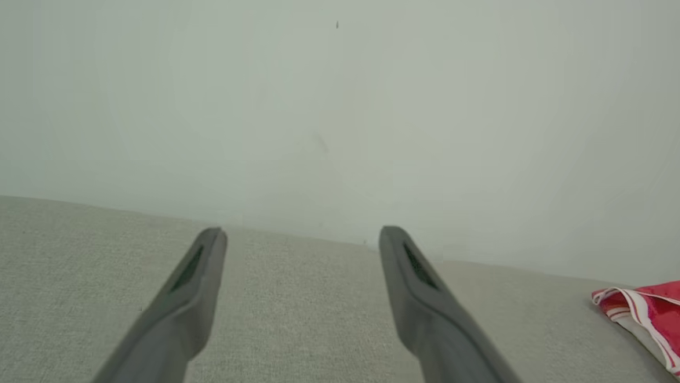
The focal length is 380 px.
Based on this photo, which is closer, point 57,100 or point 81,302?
point 81,302

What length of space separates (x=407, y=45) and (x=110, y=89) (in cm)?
45.2

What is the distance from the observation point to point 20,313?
228 millimetres

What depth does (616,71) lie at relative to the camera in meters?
0.707

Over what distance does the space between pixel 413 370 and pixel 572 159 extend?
62.8 cm

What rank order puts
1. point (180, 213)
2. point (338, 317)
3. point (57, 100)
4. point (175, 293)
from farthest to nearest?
point (180, 213) > point (57, 100) > point (338, 317) > point (175, 293)

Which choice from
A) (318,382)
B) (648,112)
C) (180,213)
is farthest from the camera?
(648,112)

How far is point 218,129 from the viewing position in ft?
1.922

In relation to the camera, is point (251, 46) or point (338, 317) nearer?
point (338, 317)

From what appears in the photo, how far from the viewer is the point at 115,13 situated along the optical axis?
1.630 ft

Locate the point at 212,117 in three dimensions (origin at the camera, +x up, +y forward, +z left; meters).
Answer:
(0.115, 0.577, 0.198)

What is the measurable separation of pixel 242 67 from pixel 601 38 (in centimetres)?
58.8

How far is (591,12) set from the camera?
65.8 cm

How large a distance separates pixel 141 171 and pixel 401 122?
43.2cm

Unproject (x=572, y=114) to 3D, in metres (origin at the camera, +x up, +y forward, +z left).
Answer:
(0.134, 0.719, -0.404)

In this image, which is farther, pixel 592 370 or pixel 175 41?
pixel 175 41

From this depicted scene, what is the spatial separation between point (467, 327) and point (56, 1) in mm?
637

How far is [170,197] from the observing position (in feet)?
1.990

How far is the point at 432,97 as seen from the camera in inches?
25.55

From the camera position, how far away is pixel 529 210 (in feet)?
2.556

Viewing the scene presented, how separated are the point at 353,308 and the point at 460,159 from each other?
0.444 meters

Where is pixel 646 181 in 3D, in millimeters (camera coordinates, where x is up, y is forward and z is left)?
(19, 816, -606)

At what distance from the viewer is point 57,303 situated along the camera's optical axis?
0.804 feet
